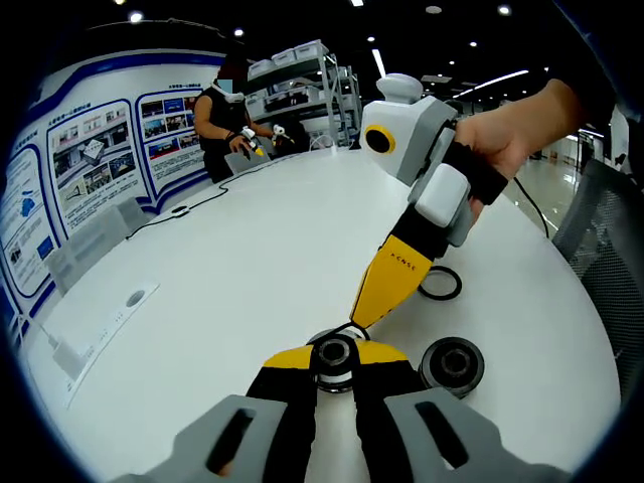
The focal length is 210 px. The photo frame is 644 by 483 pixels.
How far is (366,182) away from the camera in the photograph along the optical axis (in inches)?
19.45

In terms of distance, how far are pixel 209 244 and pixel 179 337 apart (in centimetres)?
21.0

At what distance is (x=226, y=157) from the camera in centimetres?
114.0

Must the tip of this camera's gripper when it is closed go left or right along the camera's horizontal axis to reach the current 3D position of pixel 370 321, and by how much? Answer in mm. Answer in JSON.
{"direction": "right", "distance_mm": 18}

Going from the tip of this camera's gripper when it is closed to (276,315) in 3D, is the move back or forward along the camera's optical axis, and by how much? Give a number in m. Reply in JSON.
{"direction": "forward", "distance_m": 0.063}

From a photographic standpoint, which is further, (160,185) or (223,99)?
(160,185)

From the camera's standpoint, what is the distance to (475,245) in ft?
0.710

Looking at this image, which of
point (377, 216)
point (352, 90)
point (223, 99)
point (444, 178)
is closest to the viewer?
point (444, 178)

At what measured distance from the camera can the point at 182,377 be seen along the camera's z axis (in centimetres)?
12.1

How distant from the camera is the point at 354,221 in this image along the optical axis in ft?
1.034

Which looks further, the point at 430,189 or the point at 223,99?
the point at 223,99

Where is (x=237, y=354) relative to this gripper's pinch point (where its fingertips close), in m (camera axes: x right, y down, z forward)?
(-0.076, 0.028, 0.028)

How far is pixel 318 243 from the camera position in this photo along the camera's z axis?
0.276 m

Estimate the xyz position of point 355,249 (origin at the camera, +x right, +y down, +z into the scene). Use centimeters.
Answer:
(3.2, 0.3, 25.2)

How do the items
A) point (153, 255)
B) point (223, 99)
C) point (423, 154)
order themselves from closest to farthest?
point (423, 154) < point (153, 255) < point (223, 99)

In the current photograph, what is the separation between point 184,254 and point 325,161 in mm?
741

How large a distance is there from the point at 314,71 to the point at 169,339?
2.787 m

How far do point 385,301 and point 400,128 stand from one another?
122 mm

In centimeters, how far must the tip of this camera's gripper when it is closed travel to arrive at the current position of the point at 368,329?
4.5

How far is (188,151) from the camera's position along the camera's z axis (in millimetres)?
1751

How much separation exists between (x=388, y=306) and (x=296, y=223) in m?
0.262

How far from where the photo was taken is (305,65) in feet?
5.486

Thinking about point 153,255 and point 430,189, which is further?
point 153,255

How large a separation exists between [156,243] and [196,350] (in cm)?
42.4

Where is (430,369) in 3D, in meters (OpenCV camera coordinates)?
(0.057, 0.069, 0.096)

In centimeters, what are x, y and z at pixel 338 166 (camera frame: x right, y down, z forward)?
(3.5, -28.8, 73.1)

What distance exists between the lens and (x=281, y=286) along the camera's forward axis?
21.2 cm
